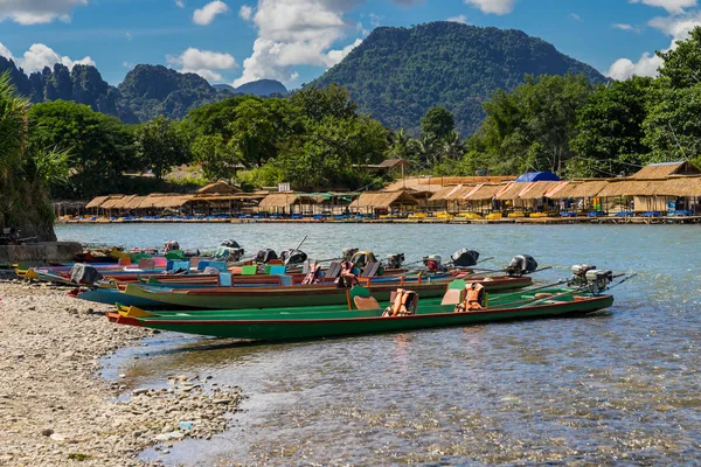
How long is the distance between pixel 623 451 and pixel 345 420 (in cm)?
300

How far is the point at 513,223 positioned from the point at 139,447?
53541 millimetres

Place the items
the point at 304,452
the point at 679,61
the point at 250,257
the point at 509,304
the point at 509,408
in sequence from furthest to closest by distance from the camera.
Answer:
the point at 679,61 > the point at 250,257 > the point at 509,304 > the point at 509,408 > the point at 304,452

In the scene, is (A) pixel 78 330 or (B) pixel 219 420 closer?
(B) pixel 219 420

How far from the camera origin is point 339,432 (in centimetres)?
864

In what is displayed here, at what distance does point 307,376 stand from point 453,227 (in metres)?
48.5

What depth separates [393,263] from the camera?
23.3m

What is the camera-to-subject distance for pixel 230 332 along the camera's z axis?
42.1 feet

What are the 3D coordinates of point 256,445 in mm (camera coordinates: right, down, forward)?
(-960, 2164, 8117)

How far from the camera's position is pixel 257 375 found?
37.1 ft

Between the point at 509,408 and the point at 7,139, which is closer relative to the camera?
the point at 509,408

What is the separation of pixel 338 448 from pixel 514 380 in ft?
12.3

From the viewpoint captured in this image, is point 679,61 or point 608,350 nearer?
point 608,350

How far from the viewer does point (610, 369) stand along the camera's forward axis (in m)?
11.6

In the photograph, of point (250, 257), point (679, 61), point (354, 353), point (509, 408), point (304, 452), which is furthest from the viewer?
point (679, 61)

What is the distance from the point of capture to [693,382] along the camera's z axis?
10703mm

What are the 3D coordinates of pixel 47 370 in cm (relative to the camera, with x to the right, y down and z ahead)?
(-407, 184, 1068)

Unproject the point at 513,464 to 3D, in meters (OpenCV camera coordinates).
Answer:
(1.57, 2.22, 7.66)

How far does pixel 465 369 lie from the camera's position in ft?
38.3

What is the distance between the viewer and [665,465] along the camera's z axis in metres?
7.66

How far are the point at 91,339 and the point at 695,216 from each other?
4494cm

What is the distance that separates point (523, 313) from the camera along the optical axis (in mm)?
15797

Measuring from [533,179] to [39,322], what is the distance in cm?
5383
